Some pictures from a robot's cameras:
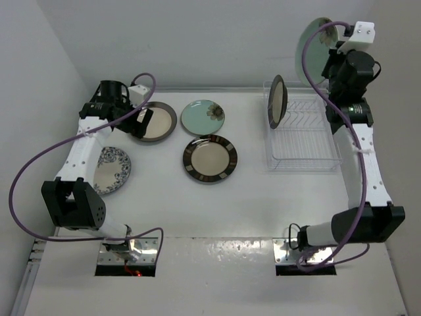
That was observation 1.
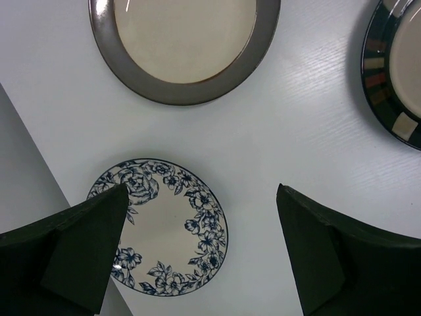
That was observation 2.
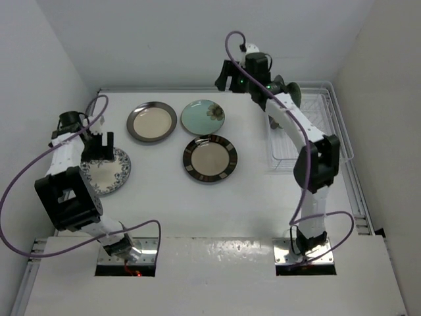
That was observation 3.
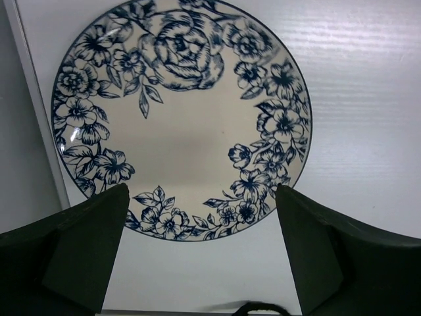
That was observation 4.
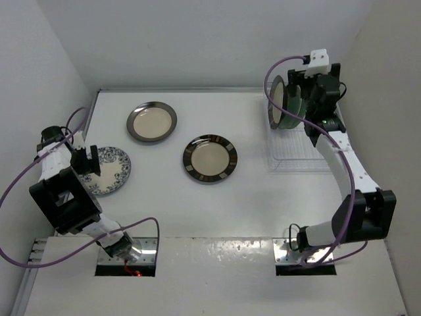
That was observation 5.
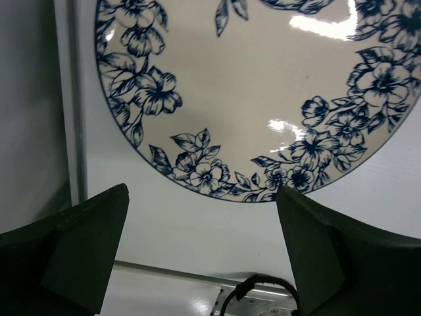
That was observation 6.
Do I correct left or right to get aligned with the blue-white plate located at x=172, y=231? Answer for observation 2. left
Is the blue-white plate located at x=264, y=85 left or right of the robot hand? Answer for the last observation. Right!
